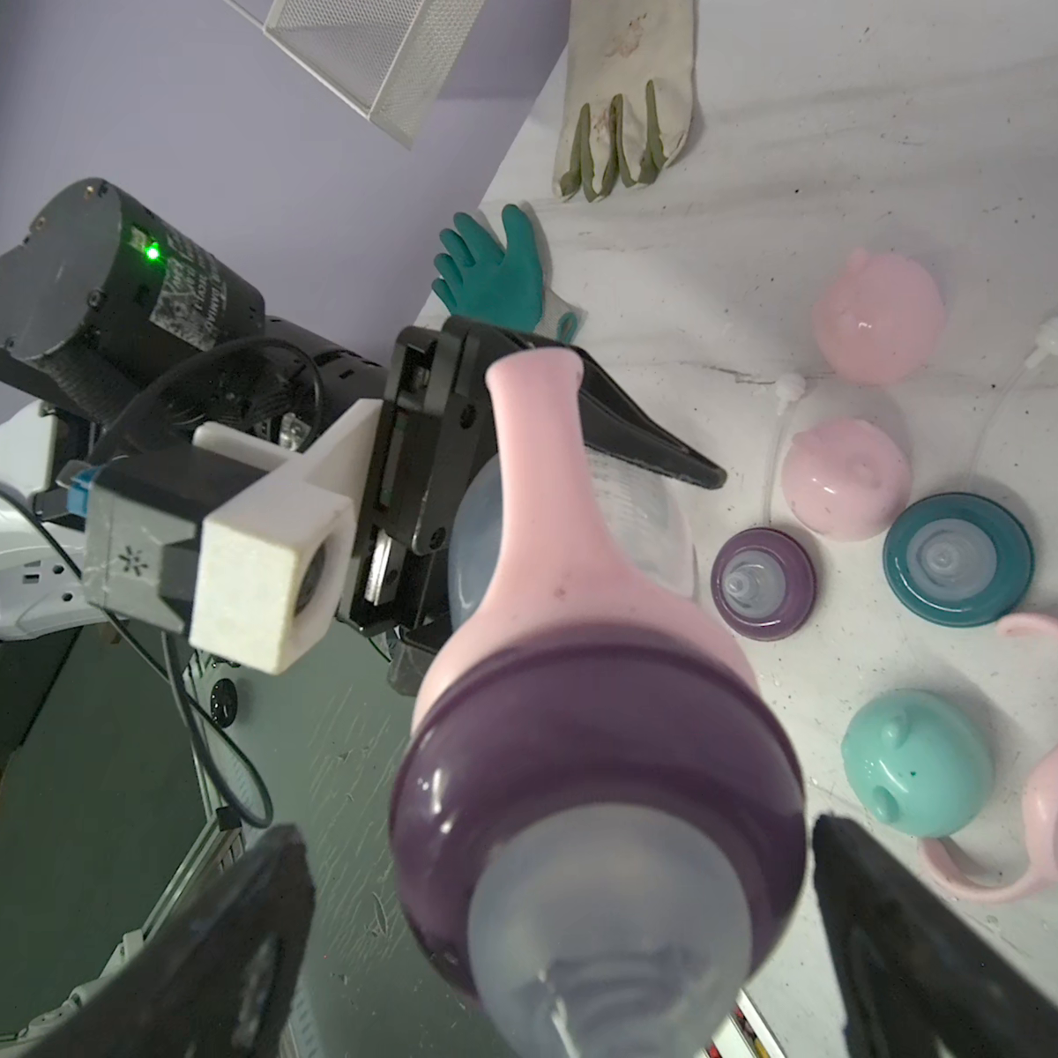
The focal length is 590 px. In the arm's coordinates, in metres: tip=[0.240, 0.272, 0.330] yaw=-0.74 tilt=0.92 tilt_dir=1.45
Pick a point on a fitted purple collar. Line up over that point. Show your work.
Fitted purple collar: pixel (598, 760)
Where the gripper would land: (556, 854)
Gap right in the picture ≈ 0.018 m
Gap up in the picture ≈ 0.017 m
Picture right, in the arm's axes = (cos(yaw), sin(yaw)) = (cos(-0.74), sin(-0.74)) = (0.738, -0.674)
Picture up, in the arm's axes = (-sin(yaw), cos(yaw)) = (0.674, 0.738)
Move = gap right * picture right + gap up * picture up = 0.018 * (0.738, -0.674) + 0.017 * (0.674, 0.738) = (0.025, 0.000) m
Goal = tip + move = (0.240, 0.272) + (0.025, 0.000) = (0.265, 0.272) m
Distance to move = sqrt(0.025^2 + 0.000^2) = 0.025 m
Lined up to begin with (within 0.02 m)? 0.025 >= 0.02, so no
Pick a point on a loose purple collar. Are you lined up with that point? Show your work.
Loose purple collar: pixel (763, 581)
Where the gripper would land: (556, 854)
Gap right in the picture ≈ -0.057 m (measured in the arm's xy plane; from this camera angle, the point appears right of the landing spot)
Gap up in the picture ≈ 0.080 m
Picture right, in the arm's axes = (cos(yaw), sin(yaw)) = (cos(-0.74), sin(-0.74)) = (0.738, -0.674)
Picture up, in the arm's axes = (-sin(yaw), cos(yaw)) = (0.674, 0.738)
Move = gap right * picture right + gap up * picture up = -0.057 * (0.738, -0.674) + 0.080 * (0.674, 0.738) = (0.012, 0.097) m
Goal = tip + move = (0.240, 0.272) + (0.012, 0.097) = (0.252, 0.369) m
Distance to move = sqrt(0.012^2 + 0.097^2) = 0.098 m
Lined up (within 0.02 m)? 0.098 >= 0.02, so no
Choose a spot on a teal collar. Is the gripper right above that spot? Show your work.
Teal collar: pixel (957, 557)
Where the gripper would land: (556, 854)
Gap right in the picture ≈ 0.046 m
Gap up in the picture ≈ 0.084 m
Picture right, in the arm's axes = (cos(yaw), sin(yaw)) = (cos(-0.74), sin(-0.74)) = (0.738, -0.674)
Picture up, in the arm's axes = (-sin(yaw), cos(yaw)) = (0.674, 0.738)
Move = gap right * picture right + gap up * picture up = 0.046 * (0.738, -0.674) + 0.084 * (0.674, 0.738) = (0.091, 0.031) m
Goal = tip + move = (0.240, 0.272) + (0.091, 0.031) = (0.331, 0.303) m
Distance to move = sqrt(0.091^2 + 0.031^2) = 0.096 m
Lined up (within 0.02 m)? 0.096 >= 0.02, so no
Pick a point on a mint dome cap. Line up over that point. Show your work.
Mint dome cap: pixel (917, 760)
Where the gripper would land: (556, 854)
Gap right in the picture ≈ 0.019 m
Gap up in the picture ≈ -0.010 m (measured in the arm's xy plane; from this camera angle, the point appears above the landing spot)
Picture right, in the arm's axes = (cos(yaw), sin(yaw)) = (cos(-0.74), sin(-0.74)) = (0.738, -0.674)
Picture up, in the arm's axes = (-sin(yaw), cos(yaw)) = (0.674, 0.738)
Move = gap right * picture right + gap up * picture up = 0.019 * (0.738, -0.674) + (-0.010) * (0.674, 0.738) = (0.007, -0.020) m
Goal = tip + move = (0.240, 0.272) + (0.007, -0.020) = (0.247, 0.252) m
Distance to move = sqrt(0.007^2 + (-0.020)^2) = 0.021 m
Lined up to begin with (within 0.02 m)? 0.021 >= 0.02, so no
